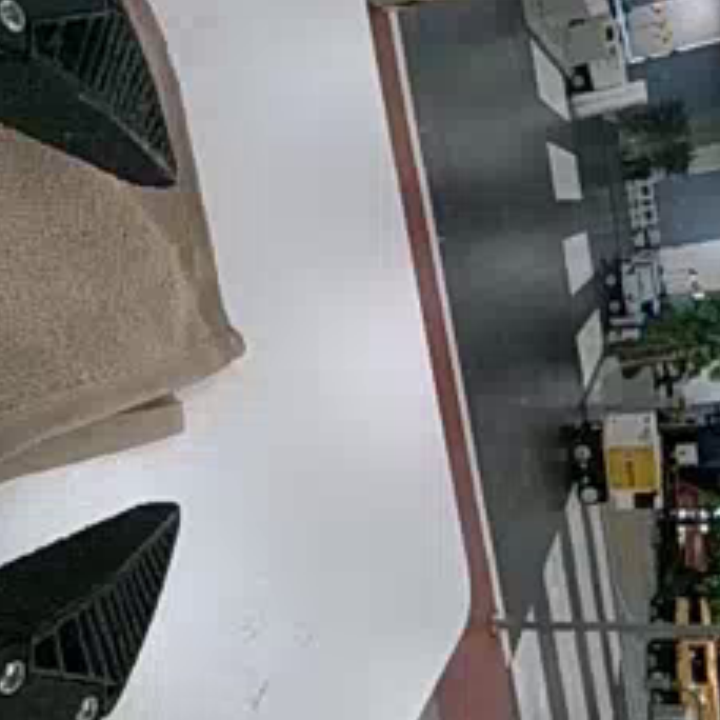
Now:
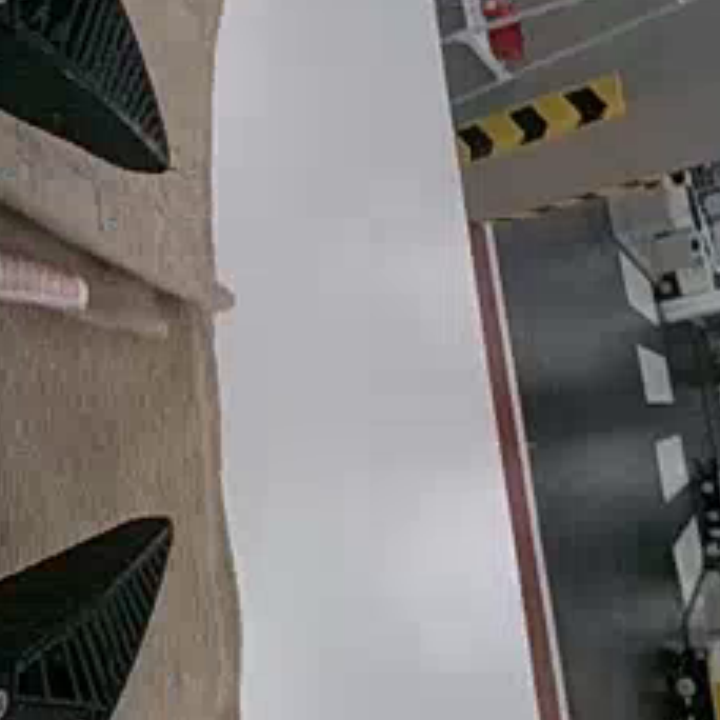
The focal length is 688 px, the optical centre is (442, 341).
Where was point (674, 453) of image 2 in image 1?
[580, 249]
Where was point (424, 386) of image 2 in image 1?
[331, 168]
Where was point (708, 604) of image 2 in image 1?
[605, 386]
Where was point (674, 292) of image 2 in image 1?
[586, 85]
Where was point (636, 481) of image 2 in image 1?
[544, 277]
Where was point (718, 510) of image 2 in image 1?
[619, 300]
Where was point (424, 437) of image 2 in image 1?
[334, 214]
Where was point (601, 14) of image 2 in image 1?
out of view
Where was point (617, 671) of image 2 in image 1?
[523, 443]
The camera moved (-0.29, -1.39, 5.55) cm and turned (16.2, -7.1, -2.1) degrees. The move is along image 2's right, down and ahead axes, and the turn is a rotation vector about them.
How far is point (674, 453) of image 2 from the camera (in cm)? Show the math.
Same point in image 1: (580, 249)
Lens distortion: small
Without the rotation = (580, 249) rotated by (-16.2, 7.1, 2.1) degrees = (672, 452)
Parallax in x = 672 - 674 = -2 px, too small to triangulate
Depth by eye ≈ 734.0 cm
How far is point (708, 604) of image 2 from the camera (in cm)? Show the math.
Same point in image 1: (605, 386)
Lens distortion: small
Without the rotation = (605, 386) rotated by (-16.2, 7.1, 2.1) degrees = (707, 605)
Parallax in x = 707 - 708 = -1 px, too small to triangulate
Depth by eye ≈ 704.7 cm
